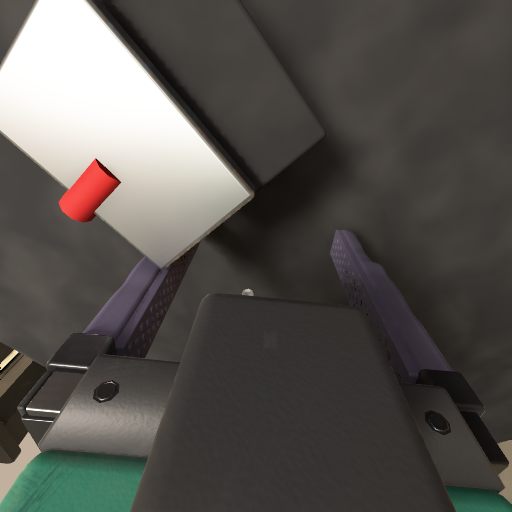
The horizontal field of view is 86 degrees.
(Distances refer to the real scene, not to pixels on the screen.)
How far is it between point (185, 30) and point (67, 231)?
0.521 ft

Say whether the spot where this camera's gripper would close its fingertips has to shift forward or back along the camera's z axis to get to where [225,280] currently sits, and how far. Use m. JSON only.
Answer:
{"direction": "forward", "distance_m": 0.034}

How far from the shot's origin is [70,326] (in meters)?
0.233

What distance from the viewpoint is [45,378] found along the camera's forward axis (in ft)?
0.214

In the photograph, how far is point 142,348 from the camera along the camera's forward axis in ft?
0.292

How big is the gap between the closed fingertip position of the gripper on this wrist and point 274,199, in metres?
0.023

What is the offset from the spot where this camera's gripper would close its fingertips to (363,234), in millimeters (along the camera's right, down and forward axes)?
(64, -1, 11)

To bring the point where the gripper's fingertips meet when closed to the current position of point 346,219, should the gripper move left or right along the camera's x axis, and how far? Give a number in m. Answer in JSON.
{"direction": "right", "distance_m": 0.051}

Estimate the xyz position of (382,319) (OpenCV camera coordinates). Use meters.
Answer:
(0.045, 0.023, 0.097)

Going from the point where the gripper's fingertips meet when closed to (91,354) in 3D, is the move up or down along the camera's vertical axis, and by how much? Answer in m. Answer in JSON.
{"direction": "down", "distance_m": 0.038}

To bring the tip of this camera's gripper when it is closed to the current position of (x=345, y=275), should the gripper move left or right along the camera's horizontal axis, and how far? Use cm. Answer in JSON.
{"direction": "right", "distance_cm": 3.9}

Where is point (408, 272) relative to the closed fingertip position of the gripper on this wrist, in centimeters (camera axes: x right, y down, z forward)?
(10.1, 2.5, 2.4)

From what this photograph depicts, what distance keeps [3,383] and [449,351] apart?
0.610m

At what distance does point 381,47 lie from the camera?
13.0 centimetres

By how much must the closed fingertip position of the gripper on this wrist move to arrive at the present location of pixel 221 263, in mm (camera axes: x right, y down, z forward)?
(-32, 18, 27)

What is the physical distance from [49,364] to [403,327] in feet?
0.343

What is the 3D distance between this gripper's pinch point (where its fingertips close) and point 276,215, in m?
0.016

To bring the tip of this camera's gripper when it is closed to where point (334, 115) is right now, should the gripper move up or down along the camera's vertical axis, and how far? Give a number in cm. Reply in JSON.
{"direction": "up", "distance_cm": 6.2}

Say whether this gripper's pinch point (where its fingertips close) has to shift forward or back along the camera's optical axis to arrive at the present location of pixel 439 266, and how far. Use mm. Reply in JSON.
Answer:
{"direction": "forward", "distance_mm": 21}

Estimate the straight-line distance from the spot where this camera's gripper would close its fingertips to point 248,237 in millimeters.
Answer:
19
